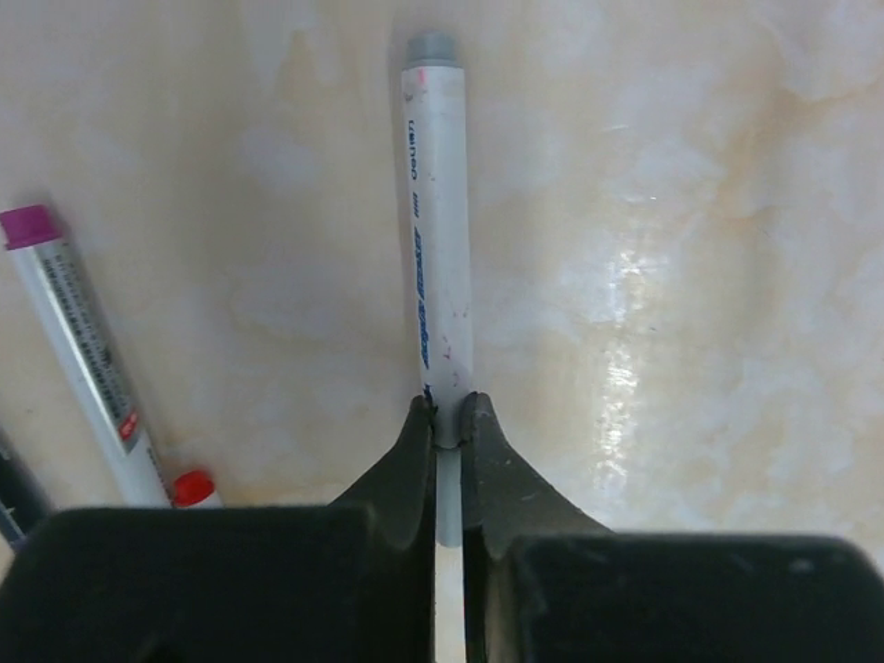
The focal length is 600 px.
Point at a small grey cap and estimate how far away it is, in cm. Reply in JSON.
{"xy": [431, 47], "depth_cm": 12.9}
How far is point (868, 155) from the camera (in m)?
0.149
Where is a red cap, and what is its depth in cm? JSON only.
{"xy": [191, 484], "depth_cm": 14.8}
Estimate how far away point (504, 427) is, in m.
0.159
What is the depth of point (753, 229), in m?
0.152
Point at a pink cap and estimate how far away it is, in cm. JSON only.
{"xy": [29, 228], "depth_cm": 12.3}
